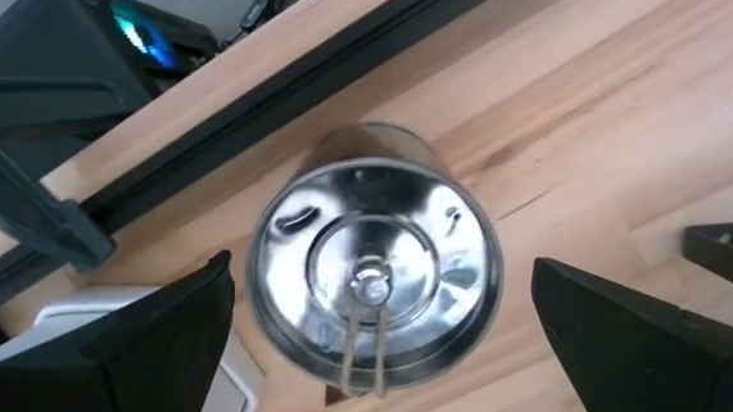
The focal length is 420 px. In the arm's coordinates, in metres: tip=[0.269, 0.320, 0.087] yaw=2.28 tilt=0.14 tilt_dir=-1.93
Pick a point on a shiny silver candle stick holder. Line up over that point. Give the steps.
Shiny silver candle stick holder: at (374, 275)
Going straight down, the gripper lands at: (389, 271)
Offset right in the picture ≈ -0.004 m
Offset up in the picture ≈ 0.000 m
Picture right, in the arm's axes = (cos(yaw), sin(yaw)) = (cos(2.28), sin(2.28)) = (-0.651, 0.759)
Picture up, in the arm's axes = (-sin(yaw), cos(yaw)) = (-0.759, -0.651)
Move = offset right × picture right + offset up × picture up = -0.004 × (-0.651, 0.759) + 0.000 × (-0.759, -0.651) = (0.003, -0.003) m
Target = tip + move = (0.269, 0.320) + (0.003, -0.003) = (0.272, 0.317) m
Length of the move = √(0.003² + (-0.003)²) = 0.004 m
Already lined up (within 0.02 m)? 0.004 < 0.02, so yes
